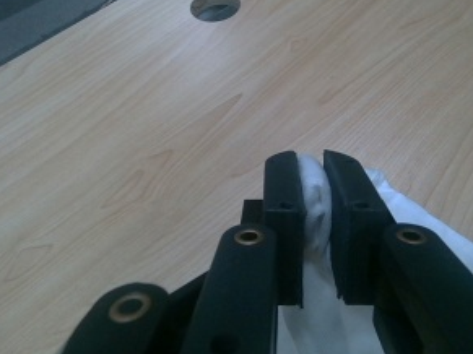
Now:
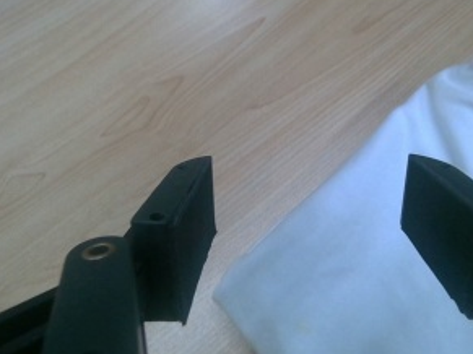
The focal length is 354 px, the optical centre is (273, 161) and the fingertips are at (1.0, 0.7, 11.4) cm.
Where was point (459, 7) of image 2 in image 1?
[407, 77]
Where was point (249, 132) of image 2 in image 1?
[231, 198]
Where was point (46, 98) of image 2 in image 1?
[51, 175]
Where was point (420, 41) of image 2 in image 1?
[375, 109]
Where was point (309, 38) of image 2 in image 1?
[281, 110]
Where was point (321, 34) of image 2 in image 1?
[291, 106]
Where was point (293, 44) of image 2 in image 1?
[267, 116]
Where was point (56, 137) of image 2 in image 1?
[61, 210]
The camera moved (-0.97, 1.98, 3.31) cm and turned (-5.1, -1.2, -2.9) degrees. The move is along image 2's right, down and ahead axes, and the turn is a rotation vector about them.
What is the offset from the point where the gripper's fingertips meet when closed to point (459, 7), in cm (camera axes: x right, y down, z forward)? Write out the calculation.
In image 1: (407, 77)
Lens distortion: small
Without the rotation = (407, 77) rotated by (5.1, 1.2, 2.9) degrees = (424, 49)
Shift in y = 49 - 7 = 42 px
Pixels from centre = 49 - 161 = -112 px
Depth = (focal length * move down - pixels from centre * move ahead) / shift = (354 * 1.98 - (-112) * 3.31) / 42 = (700.92 - (-370.72)) / 42 = 1071.64 / 42 = 25.5 cm
Right of the camera = (x - centre x) * depth / focal length = (459 - 273) * 25.5 / 354 = 13.4 cm
Down from the camera = (y - centre y) * depth / focal length = (7 - 161) * 25.5 / 354 = -11.1 cm
From the fingertips = (right, down, depth) - fingertips = (13.4, -11.1, 25.5) - (1.0, 0.7, 11.4) = (12.4, -11.8, 14.1) cm
Would closing now pinch that exact spot? no
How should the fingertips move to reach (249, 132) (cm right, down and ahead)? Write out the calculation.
In image 1: (231, 198)
Lens distortion: small
Without the rotation = (231, 198) rotated by (5.1, 1.2, 2.9) degrees = (238, 164)
Shift in y = 164 - 132 = 32 px
Pixels from centre = 164 - 161 = 3 px
Depth = (focal length * move down - pixels from centre * move ahead) / shift = (354 * 1.98 - 3 * 3.31) / 32 = (700.92 - 9.93) / 32 = 690.99 / 32 = 21.6 cm
Right of the camera = (x - centre x) * depth / focal length = (249 - 273) * 21.6 / 354 = -1.5 cm
Down from the camera = (y - centre y) * depth / focal length = (132 - 161) * 21.6 / 354 = -1.8 cm
From the fingertips = (right, down, depth) - fingertips = (-1.5, -1.8, 21.6) - (1.0, 0.7, 11.4) = (-2.5, -2.5, 10.2) cm
Would closing now pinch that exact spot? no
